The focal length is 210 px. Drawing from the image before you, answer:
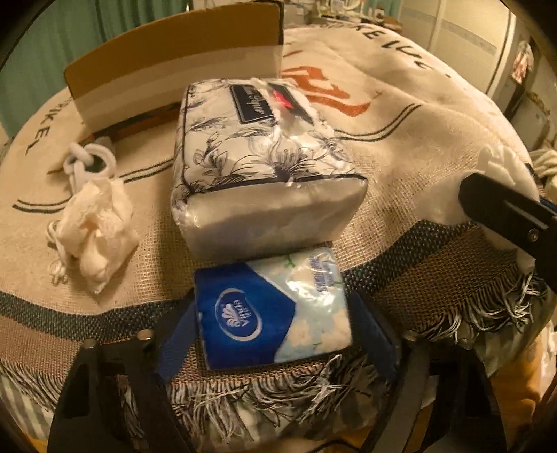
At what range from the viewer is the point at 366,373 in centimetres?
8.1

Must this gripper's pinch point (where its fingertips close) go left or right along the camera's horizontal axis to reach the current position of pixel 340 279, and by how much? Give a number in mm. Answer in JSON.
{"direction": "right", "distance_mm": 30}

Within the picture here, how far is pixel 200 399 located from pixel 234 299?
0.182 ft

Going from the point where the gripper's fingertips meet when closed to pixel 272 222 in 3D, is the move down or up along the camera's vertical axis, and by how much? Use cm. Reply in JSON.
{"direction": "up", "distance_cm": 3.9}

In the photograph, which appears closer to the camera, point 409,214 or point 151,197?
point 409,214

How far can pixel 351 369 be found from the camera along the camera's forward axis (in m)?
0.085

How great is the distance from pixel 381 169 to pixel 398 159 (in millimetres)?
20

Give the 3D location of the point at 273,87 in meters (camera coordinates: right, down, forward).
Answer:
(-0.002, -0.083, 0.101)

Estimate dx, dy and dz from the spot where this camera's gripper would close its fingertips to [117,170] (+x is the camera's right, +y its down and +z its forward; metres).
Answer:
(-0.140, -0.092, 0.016)

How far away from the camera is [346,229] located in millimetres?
121

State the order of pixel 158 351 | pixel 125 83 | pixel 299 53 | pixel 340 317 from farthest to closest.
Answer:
pixel 299 53, pixel 125 83, pixel 340 317, pixel 158 351

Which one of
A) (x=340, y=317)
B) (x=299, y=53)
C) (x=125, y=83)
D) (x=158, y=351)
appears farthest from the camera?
(x=299, y=53)

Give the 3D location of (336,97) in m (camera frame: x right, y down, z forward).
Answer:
(0.067, -0.152, 0.198)

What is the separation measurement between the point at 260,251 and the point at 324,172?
4.2cm

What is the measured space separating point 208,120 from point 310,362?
0.389 feet

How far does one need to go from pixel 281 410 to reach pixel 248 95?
0.155 metres

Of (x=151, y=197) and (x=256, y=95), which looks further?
(x=151, y=197)

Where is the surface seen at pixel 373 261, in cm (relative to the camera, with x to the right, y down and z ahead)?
(5.3, 1.5, 10.9)

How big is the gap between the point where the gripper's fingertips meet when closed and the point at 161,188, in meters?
0.104

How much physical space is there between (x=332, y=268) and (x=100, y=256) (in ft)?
0.388

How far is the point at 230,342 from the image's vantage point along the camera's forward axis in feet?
0.259

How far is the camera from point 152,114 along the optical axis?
0.153 meters

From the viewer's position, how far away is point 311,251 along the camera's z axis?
0.098 meters

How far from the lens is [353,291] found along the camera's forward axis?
9.5 cm

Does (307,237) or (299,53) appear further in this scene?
(299,53)

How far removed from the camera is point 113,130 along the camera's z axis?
0.150 metres

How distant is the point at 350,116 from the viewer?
180mm
